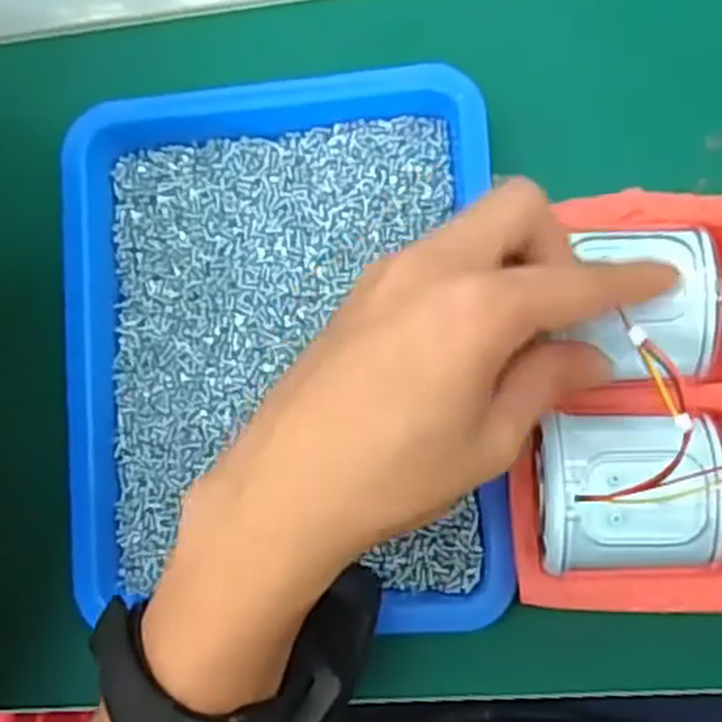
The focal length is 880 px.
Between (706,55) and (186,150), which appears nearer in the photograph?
(186,150)

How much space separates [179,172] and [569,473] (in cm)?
20.9

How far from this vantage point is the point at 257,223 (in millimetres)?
375

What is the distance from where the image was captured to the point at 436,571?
33.9 centimetres

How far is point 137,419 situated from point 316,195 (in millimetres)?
120

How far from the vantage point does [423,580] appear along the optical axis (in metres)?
0.340

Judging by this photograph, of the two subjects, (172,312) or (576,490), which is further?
(172,312)

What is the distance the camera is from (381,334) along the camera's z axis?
0.240m

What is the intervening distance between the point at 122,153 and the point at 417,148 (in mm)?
127

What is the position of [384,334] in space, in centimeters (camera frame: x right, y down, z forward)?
(0.6, -0.7, 24.0)

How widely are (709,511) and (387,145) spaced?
0.188 meters

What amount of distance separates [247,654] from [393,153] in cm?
20.9

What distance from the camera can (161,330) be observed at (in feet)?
1.223

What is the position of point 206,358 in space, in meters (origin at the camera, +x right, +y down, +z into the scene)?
(-0.064, -0.001, 0.368)

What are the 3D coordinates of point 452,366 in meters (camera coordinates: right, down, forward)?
(0.024, 0.001, 0.230)

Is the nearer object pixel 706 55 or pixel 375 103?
pixel 375 103

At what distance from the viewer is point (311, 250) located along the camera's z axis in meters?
0.370

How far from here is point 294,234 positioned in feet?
1.219

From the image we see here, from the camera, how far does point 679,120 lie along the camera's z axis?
18.27 inches

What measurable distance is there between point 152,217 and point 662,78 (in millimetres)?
273

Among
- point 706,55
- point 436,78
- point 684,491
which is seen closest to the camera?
point 684,491

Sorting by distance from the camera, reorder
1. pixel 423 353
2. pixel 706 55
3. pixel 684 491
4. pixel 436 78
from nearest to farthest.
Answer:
pixel 423 353 → pixel 684 491 → pixel 436 78 → pixel 706 55

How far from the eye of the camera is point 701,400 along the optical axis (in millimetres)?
302
